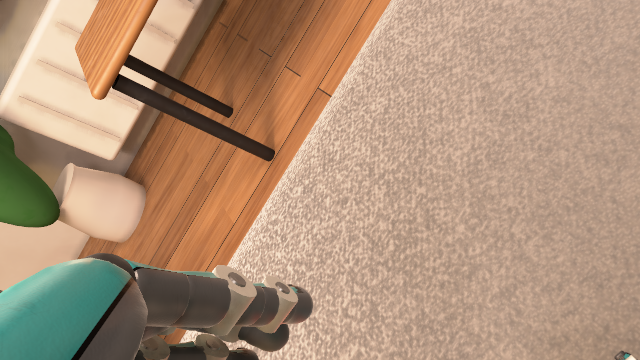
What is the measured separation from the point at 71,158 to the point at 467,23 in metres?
2.477

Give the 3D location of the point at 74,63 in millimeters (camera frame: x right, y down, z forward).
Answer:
(-1012, -480, 2209)

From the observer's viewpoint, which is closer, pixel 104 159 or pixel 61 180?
pixel 61 180

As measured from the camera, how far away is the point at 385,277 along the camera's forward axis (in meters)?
0.424

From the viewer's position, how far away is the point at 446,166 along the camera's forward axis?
418 mm

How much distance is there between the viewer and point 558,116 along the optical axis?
1.186 feet

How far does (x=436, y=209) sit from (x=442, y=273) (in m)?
0.051

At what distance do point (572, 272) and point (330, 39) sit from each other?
58.92 inches

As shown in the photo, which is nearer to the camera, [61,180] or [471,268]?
[471,268]

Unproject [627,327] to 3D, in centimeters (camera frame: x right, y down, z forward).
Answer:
(16.5, 7.9, 28.7)

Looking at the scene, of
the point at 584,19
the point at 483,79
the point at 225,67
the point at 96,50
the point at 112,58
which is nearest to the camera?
the point at 584,19

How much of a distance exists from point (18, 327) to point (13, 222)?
2.283 m

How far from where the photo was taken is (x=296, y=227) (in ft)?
1.746

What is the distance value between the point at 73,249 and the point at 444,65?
2.720 metres

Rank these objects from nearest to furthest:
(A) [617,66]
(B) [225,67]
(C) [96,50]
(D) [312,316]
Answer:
(A) [617,66]
(D) [312,316]
(C) [96,50]
(B) [225,67]

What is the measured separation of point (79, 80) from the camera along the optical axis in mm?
2234

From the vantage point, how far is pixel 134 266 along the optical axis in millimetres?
90

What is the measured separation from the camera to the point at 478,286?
361 mm

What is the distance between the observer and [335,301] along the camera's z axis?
0.455 m

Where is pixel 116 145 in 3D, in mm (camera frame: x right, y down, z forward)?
(-925, -157, 2434)

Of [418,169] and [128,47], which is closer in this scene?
[418,169]

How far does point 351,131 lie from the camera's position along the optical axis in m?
0.521
